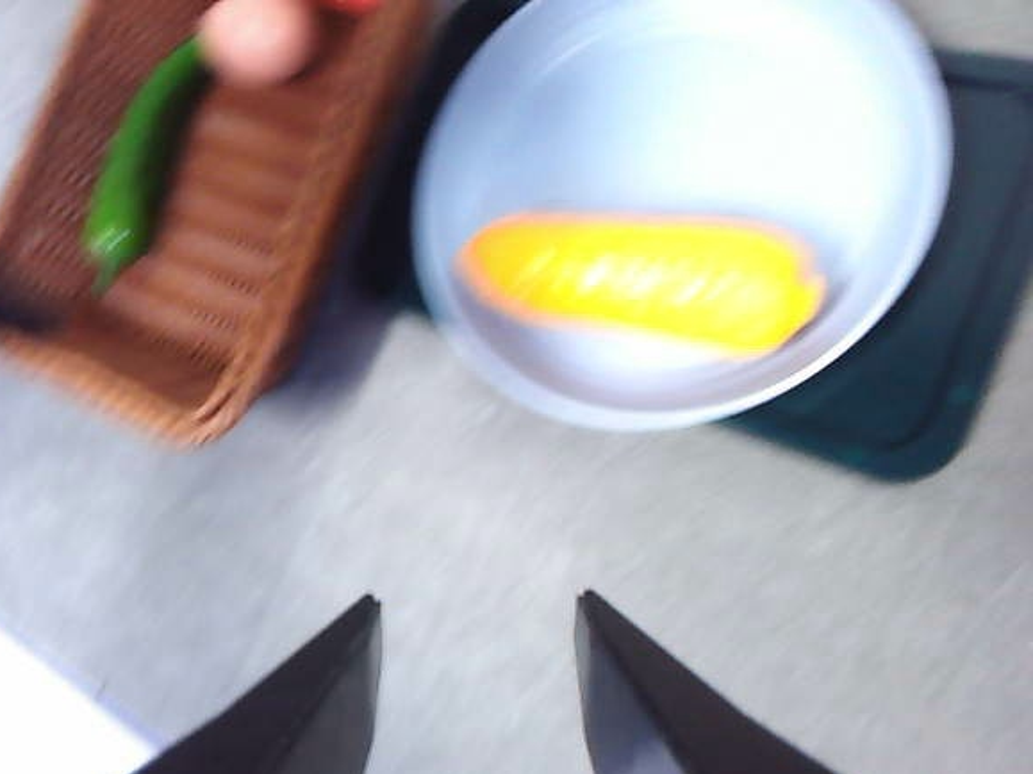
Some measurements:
In the real world, how wide is the corn at 734,286?
[A] 8.2 cm
[B] 4.1 cm
Answer: B
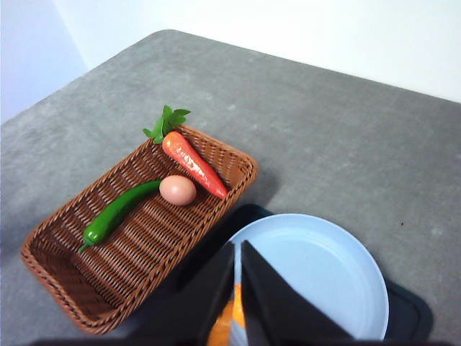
In the real world, how wide is the pinkish-tan egg at 178,191?
[A] 5.4 cm
[B] 8.5 cm
Answer: A
